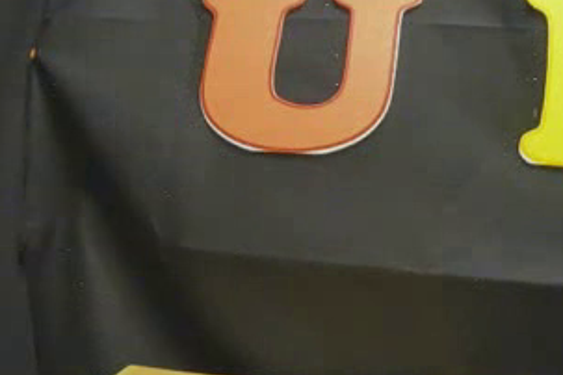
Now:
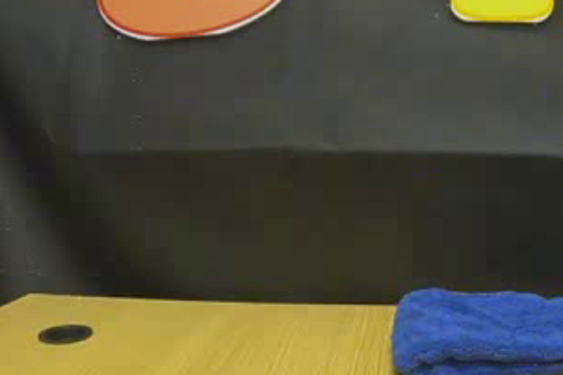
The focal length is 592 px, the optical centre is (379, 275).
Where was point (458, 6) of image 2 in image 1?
[525, 150]
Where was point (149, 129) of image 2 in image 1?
[251, 233]
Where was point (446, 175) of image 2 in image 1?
[505, 296]
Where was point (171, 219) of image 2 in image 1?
[268, 314]
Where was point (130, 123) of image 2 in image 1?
[234, 226]
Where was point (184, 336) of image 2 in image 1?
out of view
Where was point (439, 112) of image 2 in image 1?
[504, 243]
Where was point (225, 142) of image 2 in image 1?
[321, 253]
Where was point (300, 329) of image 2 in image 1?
out of view
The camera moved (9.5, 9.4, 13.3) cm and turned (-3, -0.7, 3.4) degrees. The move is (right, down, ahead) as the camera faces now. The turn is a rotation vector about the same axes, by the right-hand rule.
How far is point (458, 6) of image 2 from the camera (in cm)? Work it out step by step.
Match in image 1: (525, 150)
Lens distortion: too large to triangulate
Depth ≈ 54.9 cm
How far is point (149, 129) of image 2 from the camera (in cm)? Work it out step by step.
Match in image 1: (251, 233)
Lens distortion: too large to triangulate
Depth ≈ 59.8 cm
